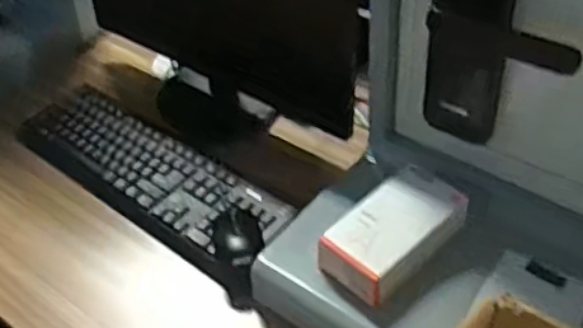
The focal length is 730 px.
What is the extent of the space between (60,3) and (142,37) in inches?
6.09

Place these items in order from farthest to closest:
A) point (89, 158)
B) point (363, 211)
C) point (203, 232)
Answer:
1. point (89, 158)
2. point (203, 232)
3. point (363, 211)

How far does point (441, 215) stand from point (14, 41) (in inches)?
32.43

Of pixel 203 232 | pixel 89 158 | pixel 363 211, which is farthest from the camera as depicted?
pixel 89 158

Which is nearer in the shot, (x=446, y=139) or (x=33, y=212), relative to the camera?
(x=446, y=139)

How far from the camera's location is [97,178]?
3.318ft

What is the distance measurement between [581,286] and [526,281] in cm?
5.3

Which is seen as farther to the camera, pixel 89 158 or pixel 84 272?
pixel 89 158

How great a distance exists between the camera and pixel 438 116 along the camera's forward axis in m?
0.85

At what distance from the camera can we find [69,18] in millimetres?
1235

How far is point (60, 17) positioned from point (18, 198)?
382 mm

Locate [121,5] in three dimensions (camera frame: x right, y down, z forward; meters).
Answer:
(-0.294, -0.272, 1.220)

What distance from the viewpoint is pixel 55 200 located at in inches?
39.45

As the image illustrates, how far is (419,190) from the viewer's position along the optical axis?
0.83 m

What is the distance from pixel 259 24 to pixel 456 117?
0.50m

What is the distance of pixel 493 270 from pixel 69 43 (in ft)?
2.66

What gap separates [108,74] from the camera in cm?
119.0

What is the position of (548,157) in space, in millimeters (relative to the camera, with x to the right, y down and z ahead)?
(274, -9, 803)

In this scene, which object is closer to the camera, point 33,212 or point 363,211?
point 363,211

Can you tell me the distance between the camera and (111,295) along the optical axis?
0.90 meters

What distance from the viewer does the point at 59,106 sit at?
1.14 m

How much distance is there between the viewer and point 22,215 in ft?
3.23

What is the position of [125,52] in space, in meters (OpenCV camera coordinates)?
(-0.289, -0.192, 1.231)
